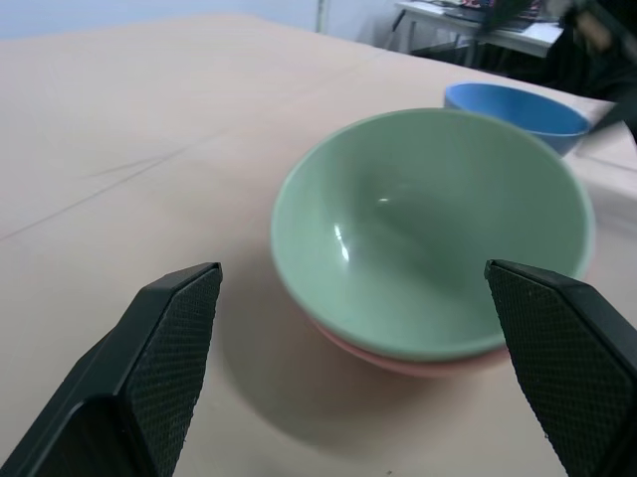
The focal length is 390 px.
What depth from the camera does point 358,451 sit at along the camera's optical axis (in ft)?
0.541

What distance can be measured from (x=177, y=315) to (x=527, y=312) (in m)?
0.072

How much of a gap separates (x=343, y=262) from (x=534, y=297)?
0.471 feet

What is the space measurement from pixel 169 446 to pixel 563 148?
308 mm

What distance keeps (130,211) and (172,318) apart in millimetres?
248

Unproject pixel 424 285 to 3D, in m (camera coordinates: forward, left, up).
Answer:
(0.216, -0.058, -0.025)

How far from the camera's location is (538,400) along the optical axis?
7.8 cm

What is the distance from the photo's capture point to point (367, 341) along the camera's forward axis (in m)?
0.153

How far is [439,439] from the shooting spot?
0.169m

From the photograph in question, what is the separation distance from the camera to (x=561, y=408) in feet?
0.231

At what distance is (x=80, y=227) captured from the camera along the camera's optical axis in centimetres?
27.1

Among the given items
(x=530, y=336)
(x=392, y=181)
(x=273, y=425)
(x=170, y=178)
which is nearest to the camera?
(x=530, y=336)

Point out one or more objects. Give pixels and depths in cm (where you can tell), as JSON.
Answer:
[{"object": "green bowl", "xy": [428, 258], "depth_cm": 22.5}, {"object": "blue bowl", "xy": [518, 110]}]

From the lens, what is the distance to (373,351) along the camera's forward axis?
6.14 inches

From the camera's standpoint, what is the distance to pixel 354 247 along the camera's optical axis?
0.228 m

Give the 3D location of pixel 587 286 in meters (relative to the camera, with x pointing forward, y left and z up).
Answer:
(0.074, -0.051, -0.009)

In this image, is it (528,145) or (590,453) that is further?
(528,145)

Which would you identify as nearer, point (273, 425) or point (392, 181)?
point (273, 425)
